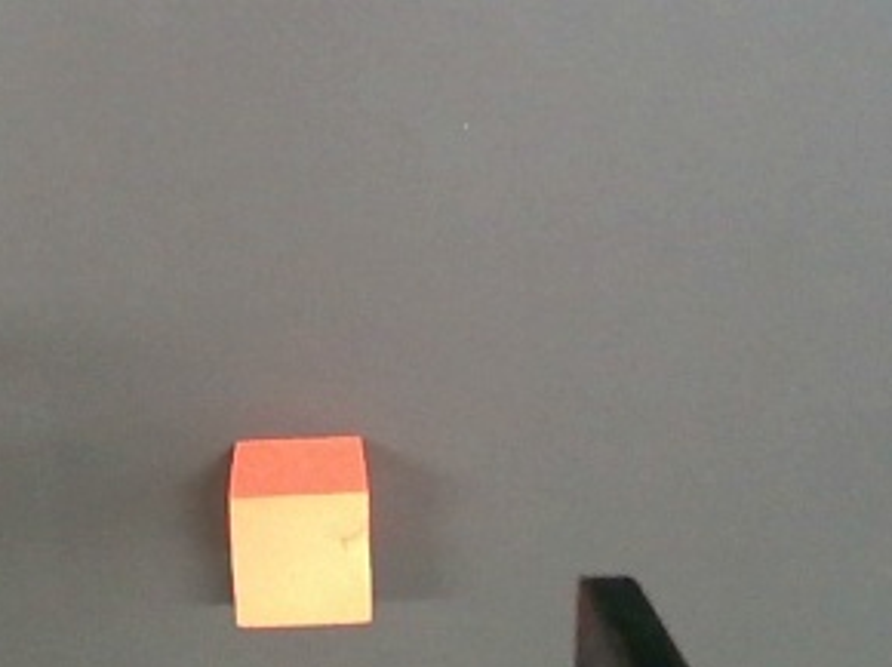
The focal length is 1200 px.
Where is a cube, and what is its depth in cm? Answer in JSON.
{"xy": [296, 499], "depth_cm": 51.8}
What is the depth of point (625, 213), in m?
0.55
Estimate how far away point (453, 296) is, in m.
0.56
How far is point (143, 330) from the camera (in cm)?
55.9
